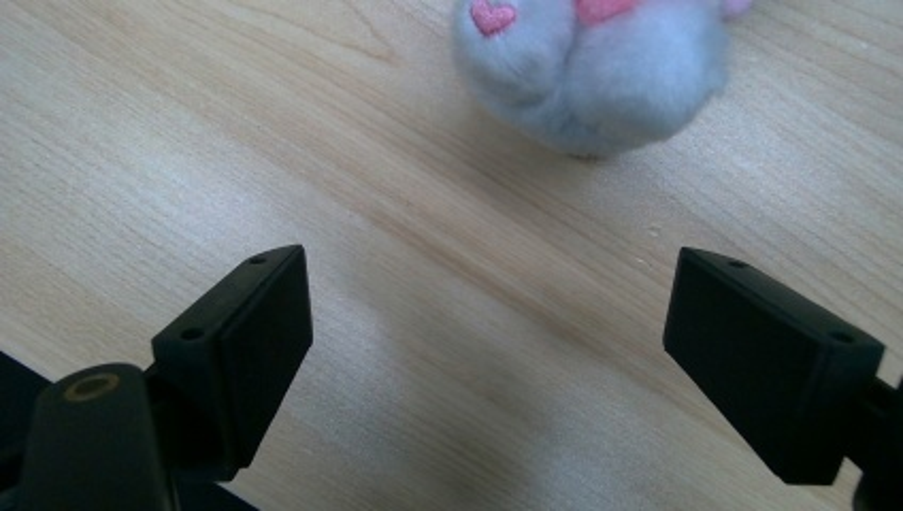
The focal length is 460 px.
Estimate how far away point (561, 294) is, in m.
0.130
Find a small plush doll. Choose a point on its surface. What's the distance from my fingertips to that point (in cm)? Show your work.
Where the fingertips would meet: at (487, 282), depth ≈ 11.2 cm
Small plush doll: at (597, 71), depth ≈ 8.0 cm
Forward = object depth − fingertip depth = 8.0 − 11.2 = -3.2 cm
Right of the fingertips ≈ 1.7 cm
Down from the fingertips ≈ -3.8 cm
Straight-line distance = √(forward² + right² + down²) = √((-3.2)² + 1.7² + (-3.8)²) = 5.3 cm
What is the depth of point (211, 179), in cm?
13.2
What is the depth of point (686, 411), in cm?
13.0
